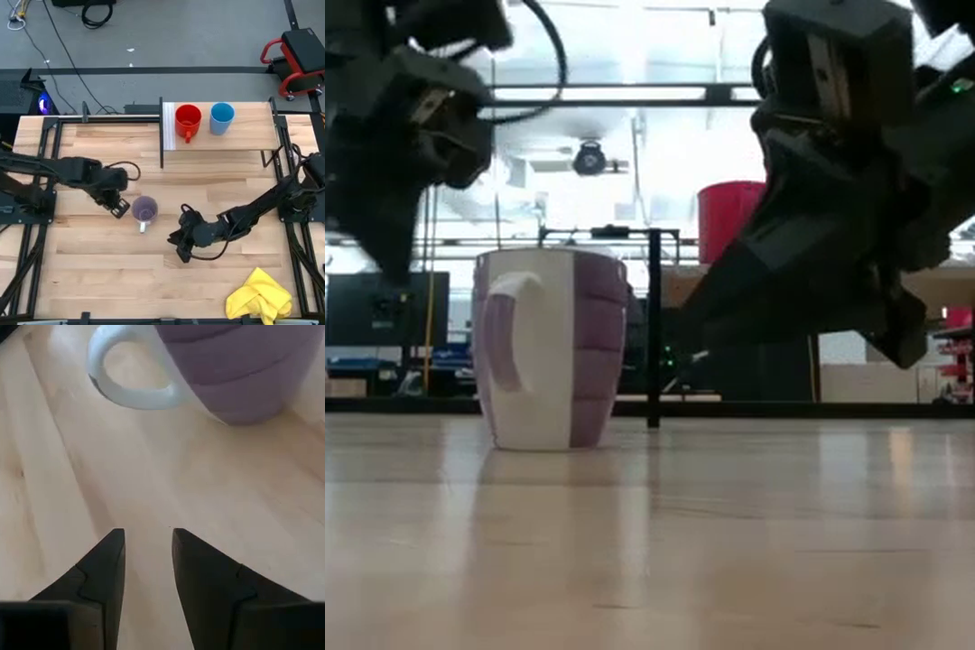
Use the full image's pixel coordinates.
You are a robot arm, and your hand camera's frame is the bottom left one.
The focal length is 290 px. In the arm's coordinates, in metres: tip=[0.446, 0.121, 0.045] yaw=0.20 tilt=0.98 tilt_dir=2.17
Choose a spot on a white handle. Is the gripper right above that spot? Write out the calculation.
White handle: pixel (127, 379)
Going straight down, the gripper lands at: (200, 571)
Gap right in the picture ≈ -0.043 m
Gap up in the picture ≈ 0.167 m
Picture right, in the arm's axes = (cos(yaw), sin(yaw)) = (cos(0.20), sin(0.20)) = (0.980, 0.199)
Picture up, in the arm's axes = (-sin(yaw), cos(yaw)) = (-0.199, 0.980)
Move = gap right × picture right + gap up × picture up = -0.043 × (0.980, 0.199) + 0.167 × (-0.199, 0.980) = (-0.075, 0.155) m
Target = tip + move = (0.446, 0.121) + (-0.075, 0.155) = (0.371, 0.276) m
Length of the move = √((-0.075)² + 0.155²) = 0.172 m
Lined up (within 0.02 m)? 0.172 ≥ 0.02, so no
